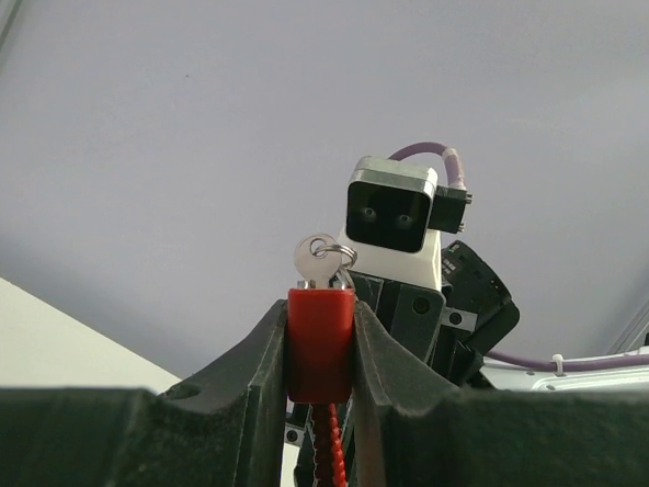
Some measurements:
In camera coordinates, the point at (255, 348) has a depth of 10.0 cm.
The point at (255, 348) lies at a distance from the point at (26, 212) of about 68.8 cm.
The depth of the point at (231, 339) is 66.1 cm.
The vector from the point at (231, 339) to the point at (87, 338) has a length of 19.9 cm.
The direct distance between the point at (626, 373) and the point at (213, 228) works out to 52.4 cm.
